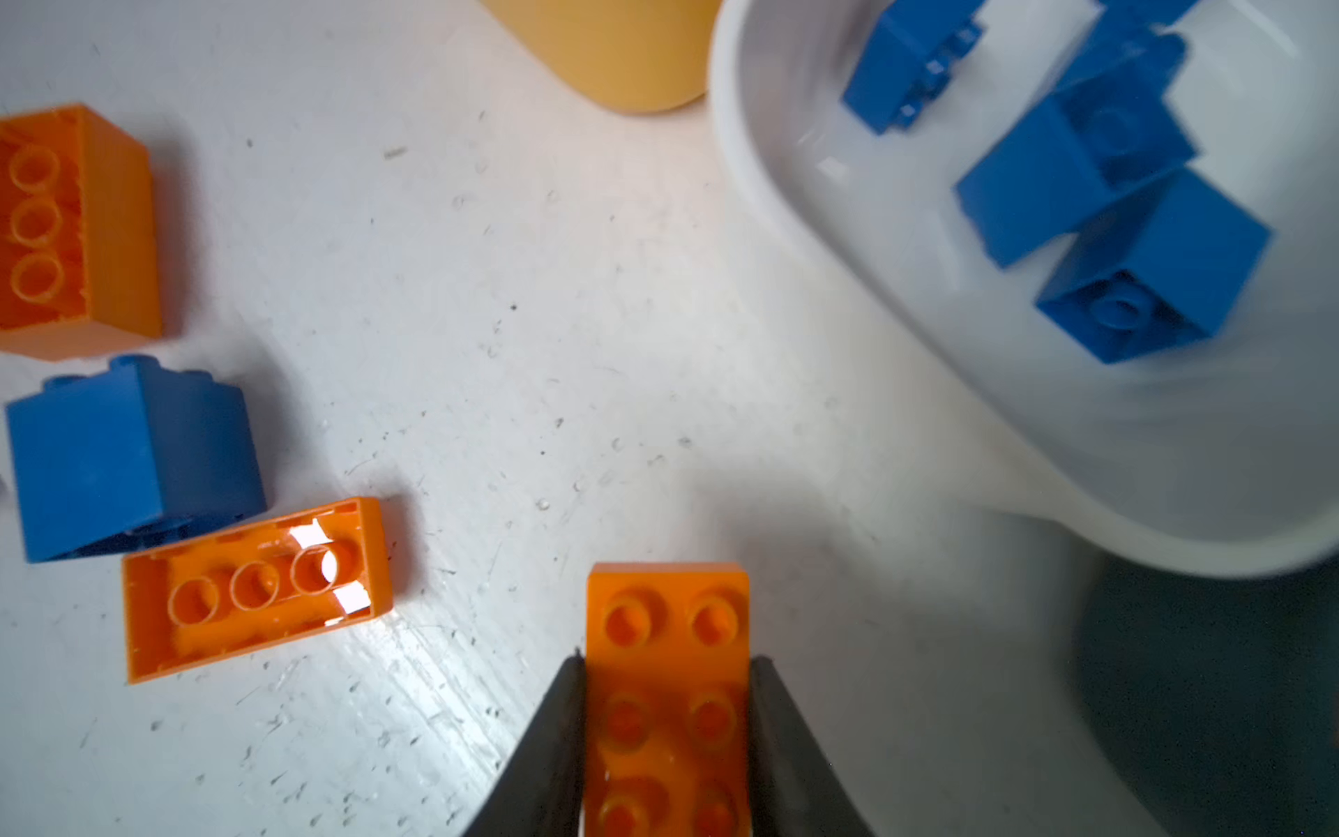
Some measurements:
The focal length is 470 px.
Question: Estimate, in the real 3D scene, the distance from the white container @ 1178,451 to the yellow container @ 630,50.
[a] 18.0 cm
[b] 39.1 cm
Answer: a

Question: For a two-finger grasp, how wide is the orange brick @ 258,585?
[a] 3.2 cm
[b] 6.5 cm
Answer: a

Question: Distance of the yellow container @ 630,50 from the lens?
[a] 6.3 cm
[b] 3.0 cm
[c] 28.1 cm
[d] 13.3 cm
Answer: d

